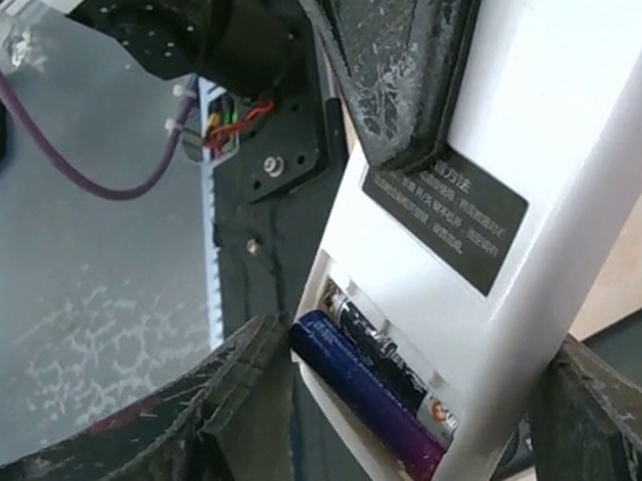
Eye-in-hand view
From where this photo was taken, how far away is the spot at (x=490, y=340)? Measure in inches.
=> 4.3 inches or so.
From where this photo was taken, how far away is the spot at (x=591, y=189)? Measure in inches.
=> 3.8 inches or so.
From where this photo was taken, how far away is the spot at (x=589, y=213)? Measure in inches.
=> 3.8 inches or so.
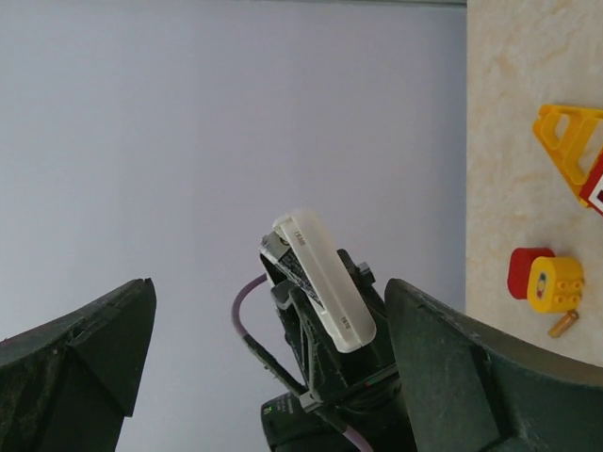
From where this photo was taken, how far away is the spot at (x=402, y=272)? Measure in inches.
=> 29.0 inches or so.
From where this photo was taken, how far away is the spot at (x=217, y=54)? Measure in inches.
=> 27.4 inches or so.
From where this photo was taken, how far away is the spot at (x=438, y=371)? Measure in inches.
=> 4.0 inches or so.
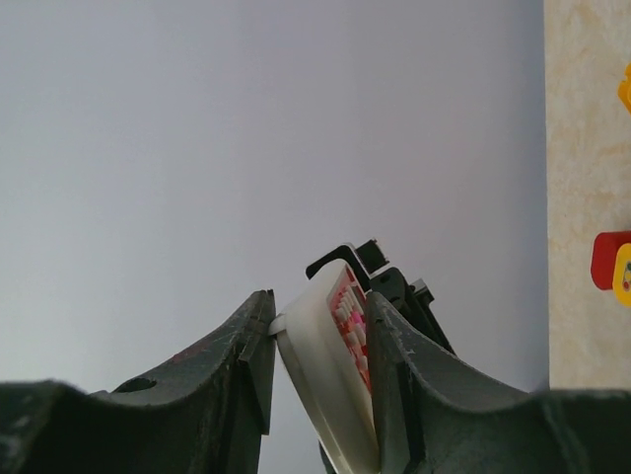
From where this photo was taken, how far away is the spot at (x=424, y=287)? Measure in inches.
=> 11.1 inches or so.
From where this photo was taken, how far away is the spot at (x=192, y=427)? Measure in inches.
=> 2.3 inches or so.
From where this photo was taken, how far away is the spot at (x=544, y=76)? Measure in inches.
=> 25.9 inches or so.
